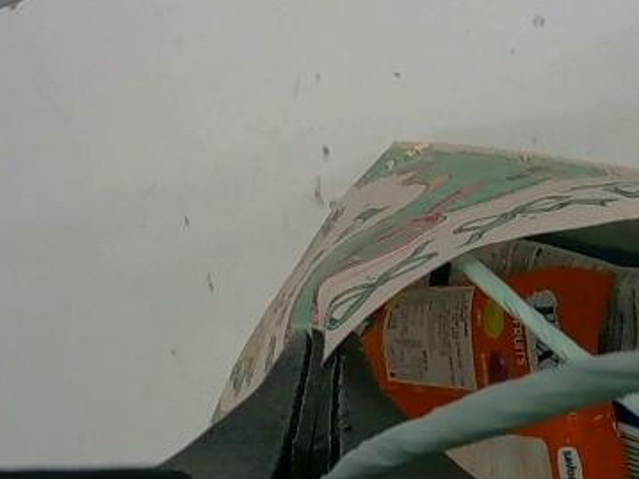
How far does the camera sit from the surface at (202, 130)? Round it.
Approximately 50cm.
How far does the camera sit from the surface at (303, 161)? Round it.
Approximately 47cm.
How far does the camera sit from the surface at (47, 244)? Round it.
Approximately 51cm.
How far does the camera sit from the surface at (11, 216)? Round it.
Approximately 53cm.
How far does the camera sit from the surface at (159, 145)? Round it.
Approximately 51cm.
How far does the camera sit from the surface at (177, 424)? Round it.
Approximately 46cm.
